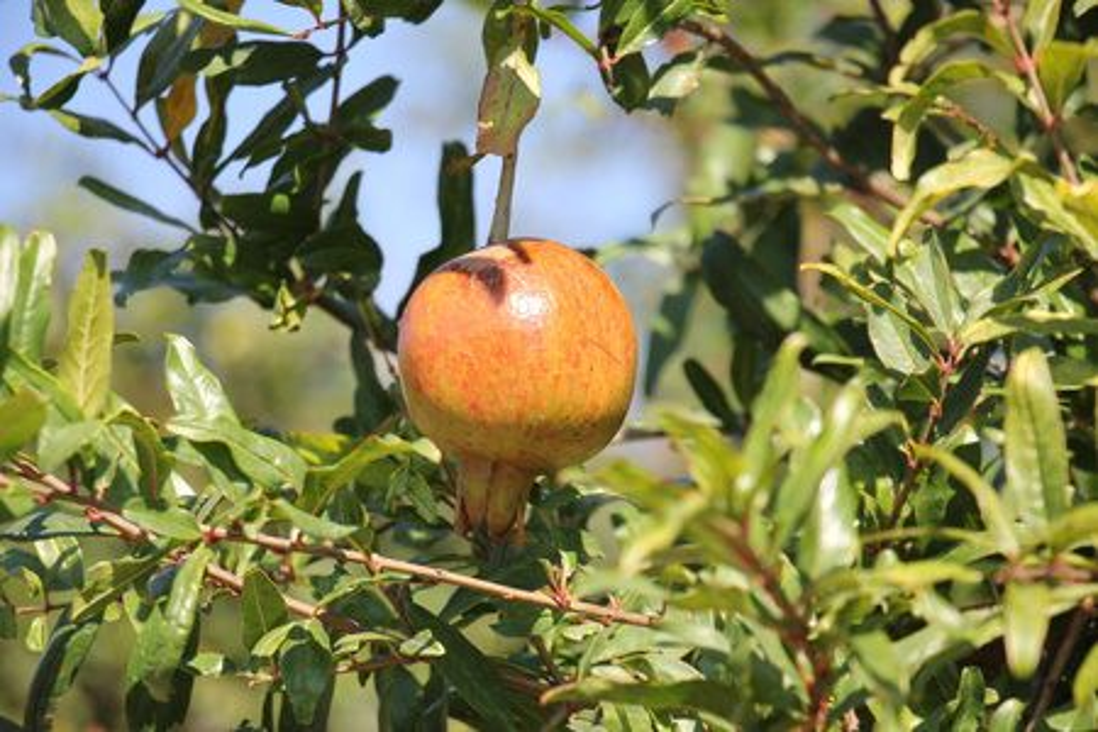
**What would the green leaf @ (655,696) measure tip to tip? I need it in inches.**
about 2.1 in

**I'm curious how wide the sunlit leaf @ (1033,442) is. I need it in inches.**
about 0.6 in

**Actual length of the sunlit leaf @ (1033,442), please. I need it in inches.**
about 1.9 in

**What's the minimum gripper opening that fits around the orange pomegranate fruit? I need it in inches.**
about 2.9 in

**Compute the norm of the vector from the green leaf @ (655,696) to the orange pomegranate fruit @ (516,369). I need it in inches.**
about 4.5 in

